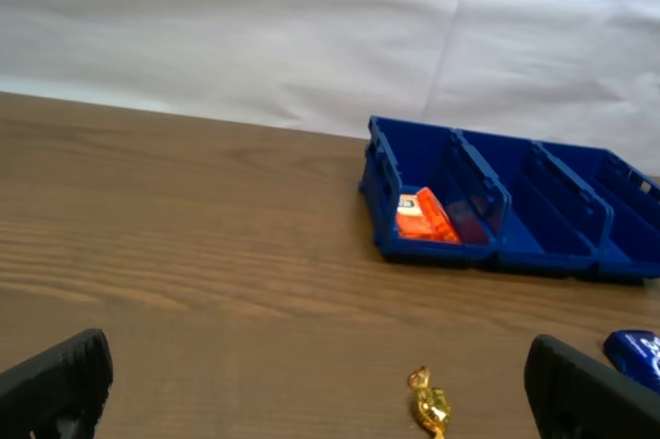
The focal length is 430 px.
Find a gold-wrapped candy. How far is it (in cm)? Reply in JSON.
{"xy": [432, 410], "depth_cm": 26.5}
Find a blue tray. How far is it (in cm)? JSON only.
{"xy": [555, 211], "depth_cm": 43.5}
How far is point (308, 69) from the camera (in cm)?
55.7
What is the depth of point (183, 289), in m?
0.329
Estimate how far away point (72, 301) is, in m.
0.303
